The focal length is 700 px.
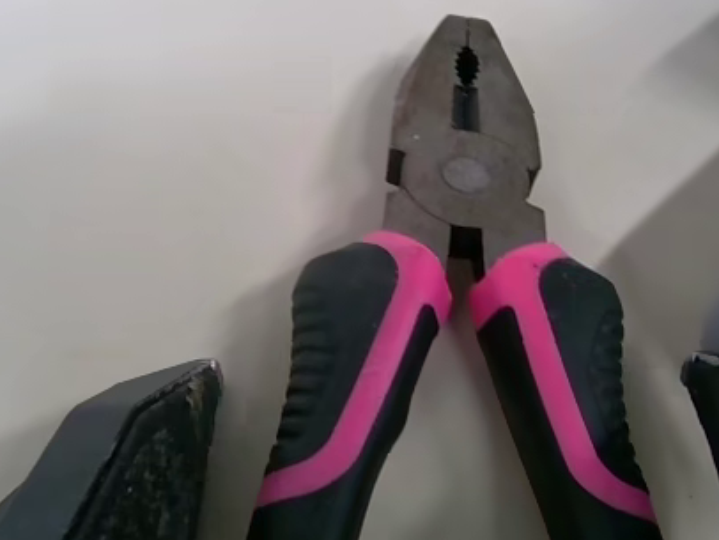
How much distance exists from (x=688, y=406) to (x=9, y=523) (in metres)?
0.098

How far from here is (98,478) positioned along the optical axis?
0.208ft

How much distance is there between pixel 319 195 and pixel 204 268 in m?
0.027

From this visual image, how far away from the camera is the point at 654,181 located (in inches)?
5.49

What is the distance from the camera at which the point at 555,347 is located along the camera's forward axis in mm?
94

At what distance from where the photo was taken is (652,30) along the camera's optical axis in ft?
0.547

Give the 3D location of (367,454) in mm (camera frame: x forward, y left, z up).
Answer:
(81, -1, -22)

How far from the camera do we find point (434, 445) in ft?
0.344

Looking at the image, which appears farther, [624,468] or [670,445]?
[670,445]

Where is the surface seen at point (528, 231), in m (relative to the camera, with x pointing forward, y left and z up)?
(0.108, -0.026, 0.006)

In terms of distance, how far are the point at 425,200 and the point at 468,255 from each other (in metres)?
0.012

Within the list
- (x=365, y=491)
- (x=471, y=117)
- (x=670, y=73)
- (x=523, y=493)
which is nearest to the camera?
(x=365, y=491)

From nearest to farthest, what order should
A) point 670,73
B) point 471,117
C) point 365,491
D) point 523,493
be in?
point 365,491 → point 523,493 → point 471,117 → point 670,73

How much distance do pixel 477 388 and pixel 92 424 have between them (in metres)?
0.061

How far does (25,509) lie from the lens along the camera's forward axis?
0.062 meters

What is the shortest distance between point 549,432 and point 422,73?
0.229 feet

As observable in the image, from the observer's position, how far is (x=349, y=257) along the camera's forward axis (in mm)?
98

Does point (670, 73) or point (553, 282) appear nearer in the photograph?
point (553, 282)

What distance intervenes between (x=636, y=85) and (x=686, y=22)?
0.029 metres

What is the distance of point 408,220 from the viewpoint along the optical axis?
10.9 cm

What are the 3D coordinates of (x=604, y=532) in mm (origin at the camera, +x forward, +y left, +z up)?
(81, -30, -32)

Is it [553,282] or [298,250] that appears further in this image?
[298,250]

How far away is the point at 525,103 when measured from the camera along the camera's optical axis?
12.4cm
